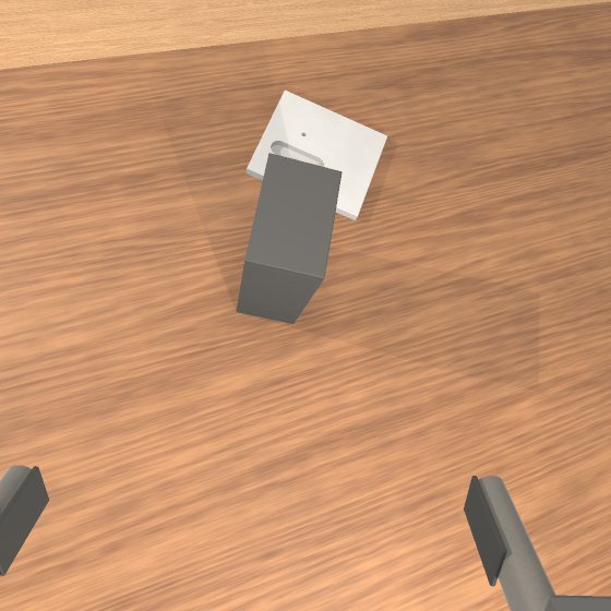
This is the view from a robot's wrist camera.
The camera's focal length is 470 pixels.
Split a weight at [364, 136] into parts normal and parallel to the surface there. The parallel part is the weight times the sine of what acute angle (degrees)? 0°
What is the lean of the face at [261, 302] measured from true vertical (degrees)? 0°
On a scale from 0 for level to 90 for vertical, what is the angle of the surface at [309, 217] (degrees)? 0°
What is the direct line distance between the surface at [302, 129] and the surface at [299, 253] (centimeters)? 22.6 centimetres
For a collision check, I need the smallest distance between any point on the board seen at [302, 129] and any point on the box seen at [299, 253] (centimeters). 4.5 centimetres
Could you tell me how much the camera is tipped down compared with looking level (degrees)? 71°
